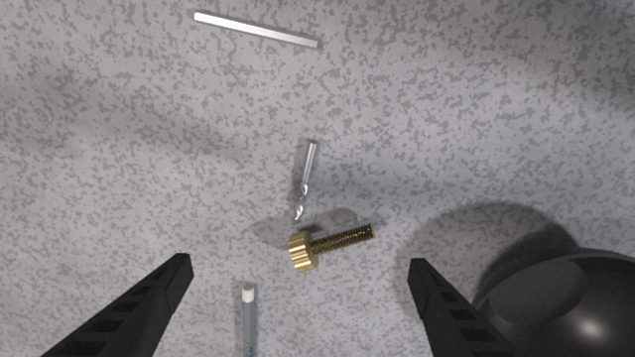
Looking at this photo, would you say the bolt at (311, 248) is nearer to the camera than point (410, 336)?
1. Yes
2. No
1.
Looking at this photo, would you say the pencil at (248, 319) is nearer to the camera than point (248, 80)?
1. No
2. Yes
1.
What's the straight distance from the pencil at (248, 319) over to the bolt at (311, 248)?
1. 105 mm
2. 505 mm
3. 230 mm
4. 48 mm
1.
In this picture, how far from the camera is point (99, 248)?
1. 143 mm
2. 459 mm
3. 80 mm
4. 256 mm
4.
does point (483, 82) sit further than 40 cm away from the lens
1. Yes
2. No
2.
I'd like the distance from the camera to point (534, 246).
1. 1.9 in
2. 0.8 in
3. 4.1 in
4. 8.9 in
4.
